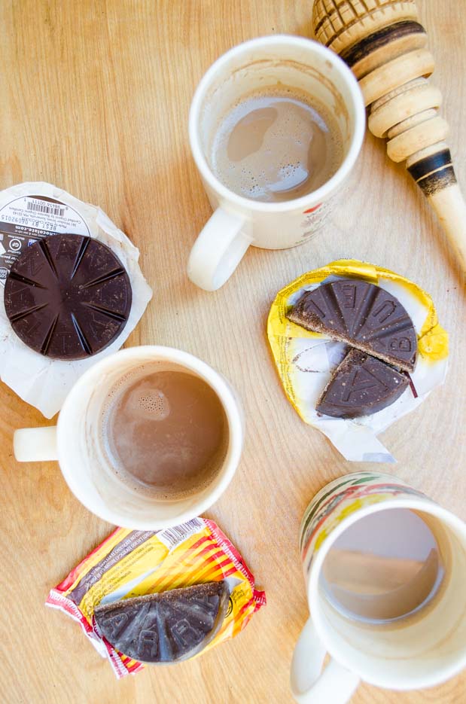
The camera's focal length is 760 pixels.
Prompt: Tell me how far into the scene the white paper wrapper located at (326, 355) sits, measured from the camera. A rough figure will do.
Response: 423 millimeters or so.

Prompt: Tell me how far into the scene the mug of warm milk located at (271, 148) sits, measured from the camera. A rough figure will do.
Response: 391 millimeters.

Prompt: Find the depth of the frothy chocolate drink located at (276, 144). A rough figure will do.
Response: Looks like 391 millimeters.

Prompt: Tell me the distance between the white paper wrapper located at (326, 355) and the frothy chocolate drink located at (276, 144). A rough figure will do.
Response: Close to 117 millimeters.

